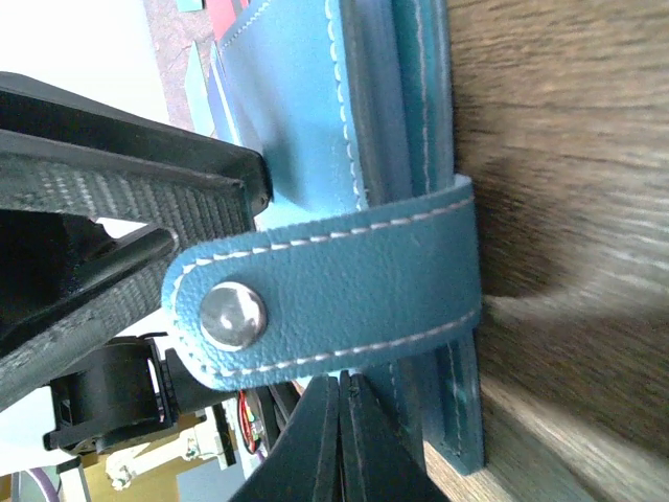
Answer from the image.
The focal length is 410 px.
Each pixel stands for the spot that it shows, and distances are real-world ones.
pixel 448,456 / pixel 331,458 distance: 3.4 centimeters
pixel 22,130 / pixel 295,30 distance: 7.7 centimeters
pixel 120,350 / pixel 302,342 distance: 33.6 centimeters
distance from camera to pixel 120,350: 33.5 centimeters
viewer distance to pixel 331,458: 6.1 centimeters
